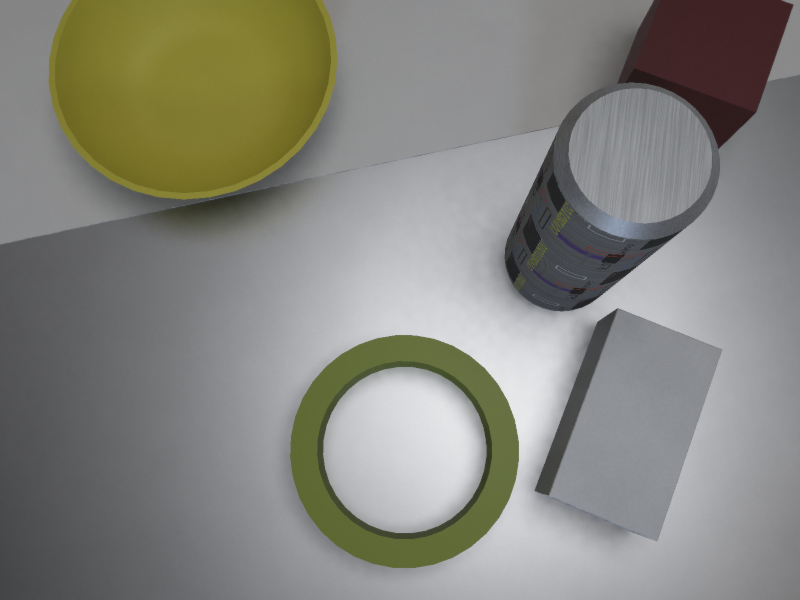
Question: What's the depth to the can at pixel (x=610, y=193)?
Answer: About 0.237 m

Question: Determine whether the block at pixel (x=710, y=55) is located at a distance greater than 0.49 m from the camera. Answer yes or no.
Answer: No

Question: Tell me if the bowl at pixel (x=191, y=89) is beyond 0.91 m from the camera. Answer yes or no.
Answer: No

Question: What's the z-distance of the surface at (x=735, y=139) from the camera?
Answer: About 0.382 m

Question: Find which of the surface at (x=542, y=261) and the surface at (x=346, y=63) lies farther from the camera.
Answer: The surface at (x=346, y=63)

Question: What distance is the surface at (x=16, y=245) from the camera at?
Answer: About 0.375 m

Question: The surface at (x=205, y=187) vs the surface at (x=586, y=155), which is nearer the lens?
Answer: The surface at (x=586, y=155)

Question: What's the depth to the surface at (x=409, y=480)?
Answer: About 0.352 m

